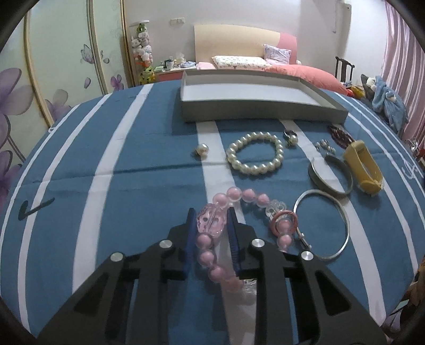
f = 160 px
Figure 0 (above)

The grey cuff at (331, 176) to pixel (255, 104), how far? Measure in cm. around 14.1 centimeters
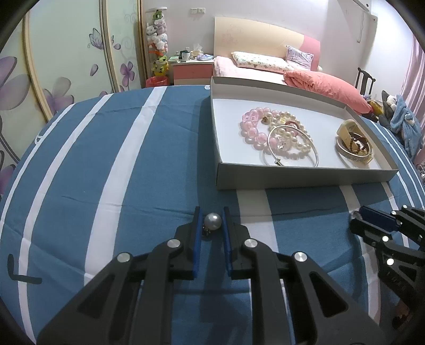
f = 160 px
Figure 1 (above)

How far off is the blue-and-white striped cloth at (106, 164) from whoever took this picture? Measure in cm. around 15.9 centimeters
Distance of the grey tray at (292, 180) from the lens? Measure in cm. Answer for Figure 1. around 13.6 centimeters
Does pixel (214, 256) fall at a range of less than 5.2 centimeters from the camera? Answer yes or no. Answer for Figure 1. no
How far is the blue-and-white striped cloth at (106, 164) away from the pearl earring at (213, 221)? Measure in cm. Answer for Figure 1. around 13.6 centimeters
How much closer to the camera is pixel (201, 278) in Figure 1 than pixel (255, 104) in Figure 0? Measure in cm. 11.6 centimeters
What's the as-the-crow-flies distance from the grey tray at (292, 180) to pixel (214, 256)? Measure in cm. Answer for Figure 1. around 9.4 centimeters
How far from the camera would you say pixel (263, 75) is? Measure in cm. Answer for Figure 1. around 128.9 centimeters
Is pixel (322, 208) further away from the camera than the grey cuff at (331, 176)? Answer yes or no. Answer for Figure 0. no
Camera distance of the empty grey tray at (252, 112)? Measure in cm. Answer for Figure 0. around 22.5 centimeters
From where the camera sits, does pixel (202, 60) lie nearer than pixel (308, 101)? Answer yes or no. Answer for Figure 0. no
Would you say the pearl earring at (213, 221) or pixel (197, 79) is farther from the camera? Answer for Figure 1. pixel (197, 79)
